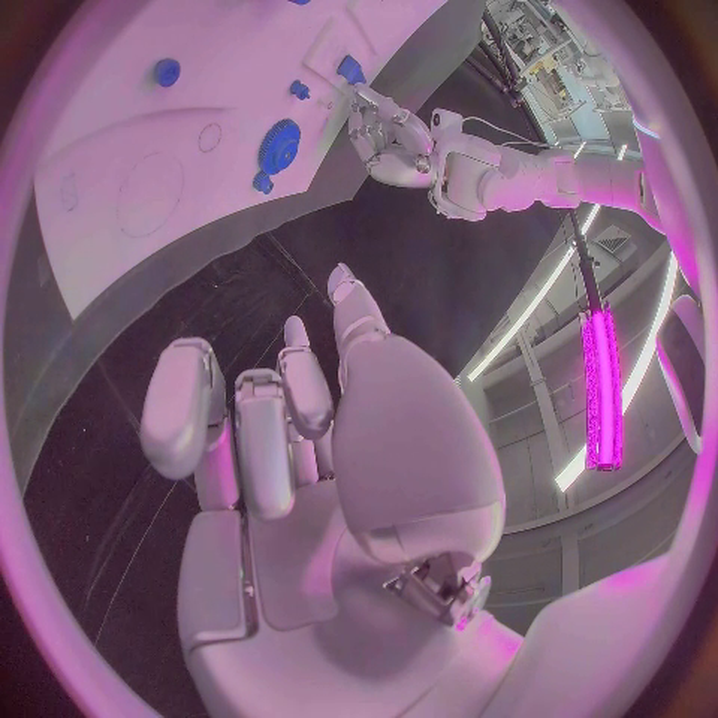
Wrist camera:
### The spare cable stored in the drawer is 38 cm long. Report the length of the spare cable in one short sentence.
The spare cable is 38 cm long.

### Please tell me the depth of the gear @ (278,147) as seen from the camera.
Roughly 0.175 m.

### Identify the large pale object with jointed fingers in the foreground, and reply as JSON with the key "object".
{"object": "robot hand"}

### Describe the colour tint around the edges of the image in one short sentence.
The edges of the image have a strong pink-magenta tint.

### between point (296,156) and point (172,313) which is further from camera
Probably point (172,313).

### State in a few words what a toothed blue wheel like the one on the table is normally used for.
Transmitting rotation between machine parts

